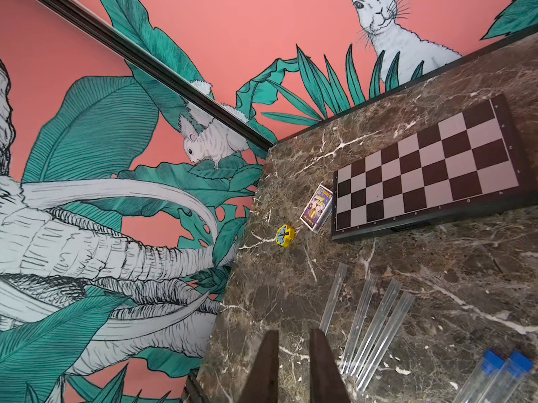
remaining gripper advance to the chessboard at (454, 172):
24 cm
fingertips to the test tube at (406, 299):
29 cm
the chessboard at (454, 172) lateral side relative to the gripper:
Right
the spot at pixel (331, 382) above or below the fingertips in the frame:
Below
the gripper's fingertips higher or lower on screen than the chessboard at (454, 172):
Lower
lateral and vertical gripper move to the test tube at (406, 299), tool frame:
Right by 16 cm; down by 17 cm
